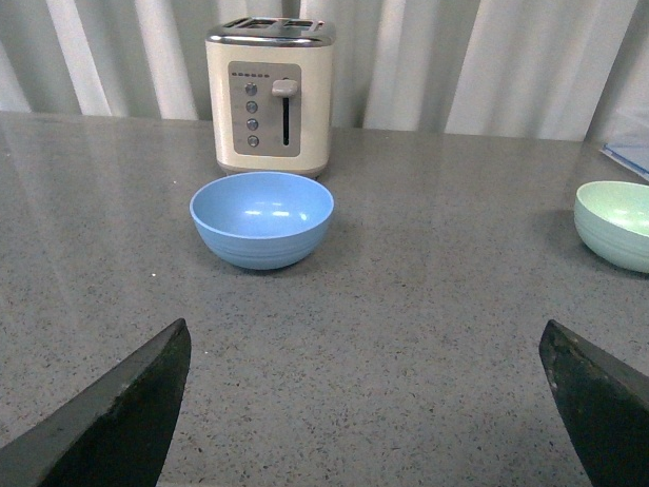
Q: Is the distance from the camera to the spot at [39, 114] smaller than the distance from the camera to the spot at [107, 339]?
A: no
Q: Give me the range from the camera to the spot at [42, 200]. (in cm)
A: approx. 49.9 cm
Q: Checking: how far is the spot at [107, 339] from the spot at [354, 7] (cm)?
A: approx. 63.8 cm
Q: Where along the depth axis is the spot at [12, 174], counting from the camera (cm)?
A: approx. 56.3 cm
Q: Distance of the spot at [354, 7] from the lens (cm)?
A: approx. 69.7 cm
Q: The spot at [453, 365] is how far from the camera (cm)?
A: approx. 30.4 cm
